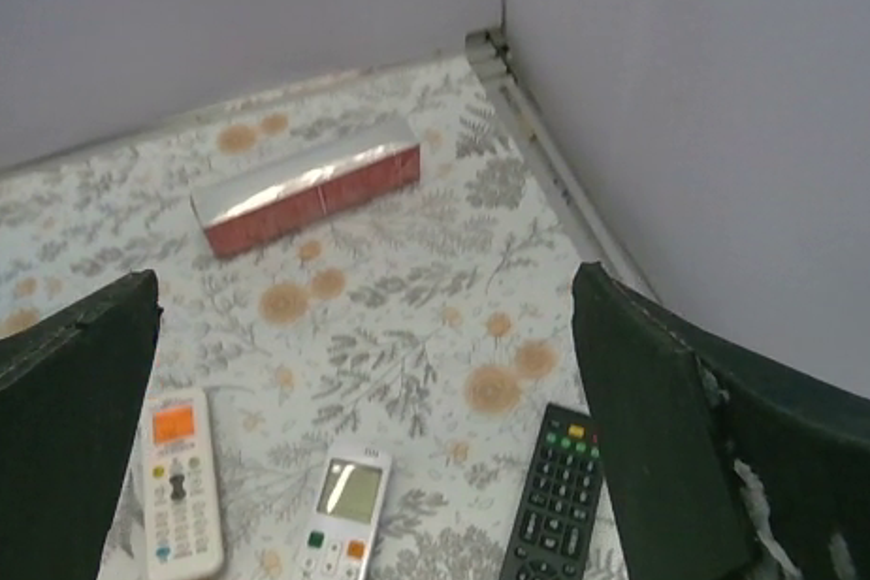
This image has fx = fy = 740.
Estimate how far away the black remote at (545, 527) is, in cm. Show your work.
Actual size ≈ 4.6 cm
Endpoints: (515, 519), (590, 539)
Size in pixels = sqrt((590 - 515)^2 + (539 - 519)^2) = 78 px
Depth = focal length * actual size / size in pixels = 740 * 4.6 / 78 = 43.6 cm
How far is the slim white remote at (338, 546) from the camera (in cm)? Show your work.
Actual size ≈ 4.3 cm
Endpoints: (305, 539), (371, 554)
Size in pixels = sqrt((371 - 305)^2 + (554 - 539)^2) = 68 px
Depth = focal length * actual size / size in pixels = 740 * 4.3 / 68 = 46.8 cm
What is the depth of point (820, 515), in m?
0.068
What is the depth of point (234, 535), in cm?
49.5
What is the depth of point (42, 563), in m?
0.097
